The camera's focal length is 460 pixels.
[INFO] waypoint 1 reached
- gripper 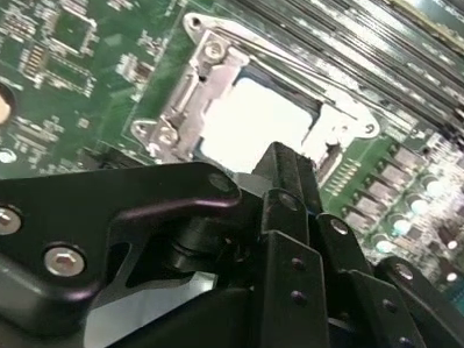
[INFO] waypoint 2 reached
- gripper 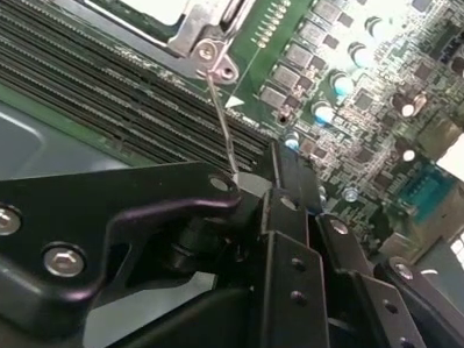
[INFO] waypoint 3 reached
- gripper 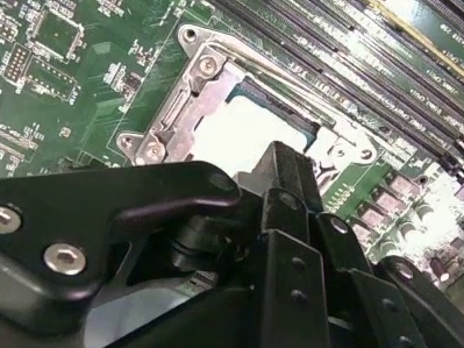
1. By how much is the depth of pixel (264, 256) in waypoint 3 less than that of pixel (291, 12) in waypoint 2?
4.0 in
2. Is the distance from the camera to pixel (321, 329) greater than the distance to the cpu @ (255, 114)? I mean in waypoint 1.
No
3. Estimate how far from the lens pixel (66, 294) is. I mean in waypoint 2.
About 2.6 in
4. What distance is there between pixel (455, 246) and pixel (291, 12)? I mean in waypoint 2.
About 4.8 in
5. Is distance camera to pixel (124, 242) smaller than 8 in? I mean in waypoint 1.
Yes
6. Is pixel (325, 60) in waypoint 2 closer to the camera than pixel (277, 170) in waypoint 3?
No
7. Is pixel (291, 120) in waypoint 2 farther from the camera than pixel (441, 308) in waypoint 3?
Yes
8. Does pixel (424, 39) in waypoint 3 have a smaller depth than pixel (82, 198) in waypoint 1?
No
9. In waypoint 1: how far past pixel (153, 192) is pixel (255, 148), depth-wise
About 4.9 in
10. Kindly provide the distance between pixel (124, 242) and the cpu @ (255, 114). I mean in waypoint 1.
About 5.2 in
